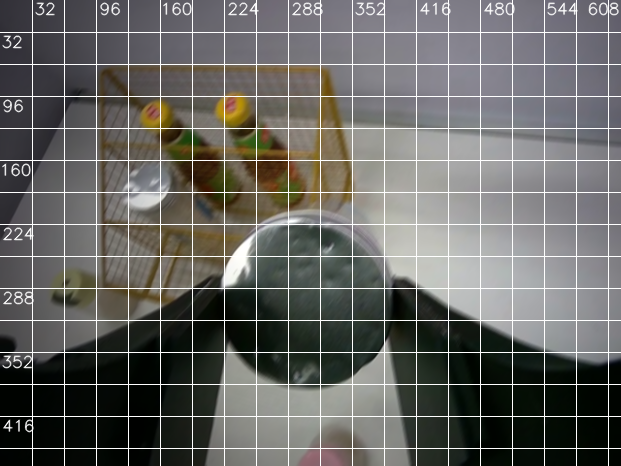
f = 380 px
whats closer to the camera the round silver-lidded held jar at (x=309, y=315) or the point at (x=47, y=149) round silver-lidded held jar at (x=309, y=315)
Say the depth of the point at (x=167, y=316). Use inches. 3.9
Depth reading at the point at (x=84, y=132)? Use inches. 28.7
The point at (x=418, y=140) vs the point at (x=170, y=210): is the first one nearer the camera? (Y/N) N
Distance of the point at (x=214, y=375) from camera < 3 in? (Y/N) N
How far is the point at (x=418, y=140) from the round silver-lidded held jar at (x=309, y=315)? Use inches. 19.5
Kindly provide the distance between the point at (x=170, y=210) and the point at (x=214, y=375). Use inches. 12.8
